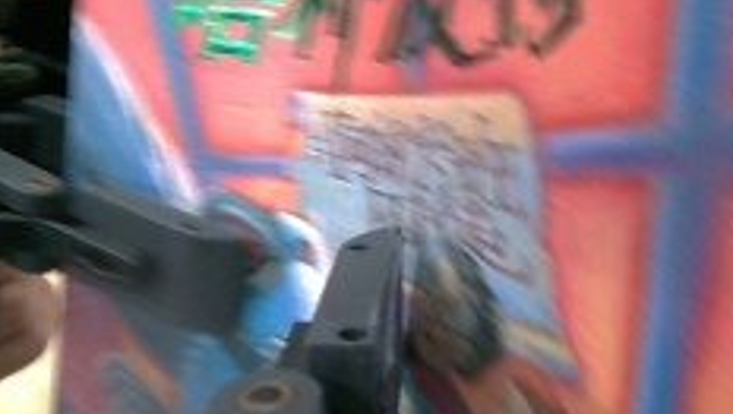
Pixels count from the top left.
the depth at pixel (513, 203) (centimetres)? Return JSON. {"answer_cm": 10.3}
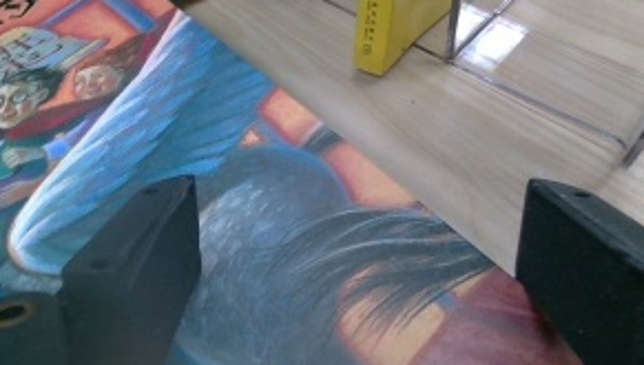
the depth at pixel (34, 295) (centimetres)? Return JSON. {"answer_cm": 6.0}
